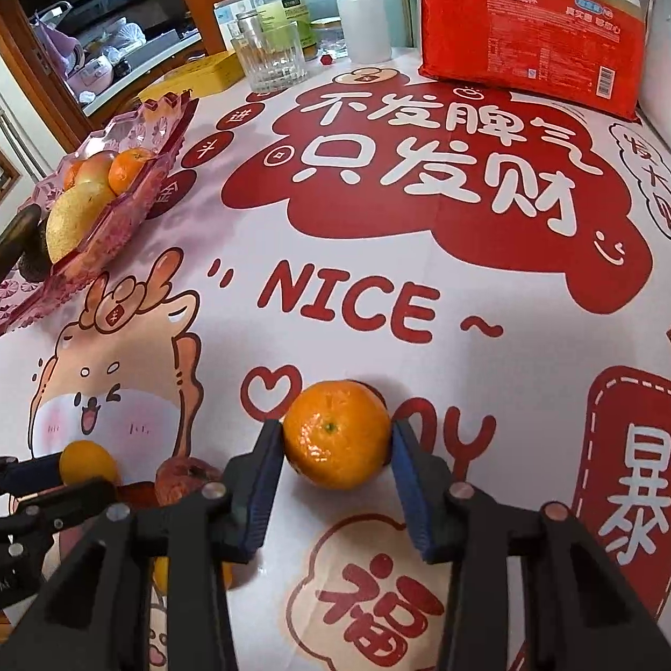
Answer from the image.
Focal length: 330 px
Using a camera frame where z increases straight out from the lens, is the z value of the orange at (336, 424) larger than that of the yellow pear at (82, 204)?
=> no
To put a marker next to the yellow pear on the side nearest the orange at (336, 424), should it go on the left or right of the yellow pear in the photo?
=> right
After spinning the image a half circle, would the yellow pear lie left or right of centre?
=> right
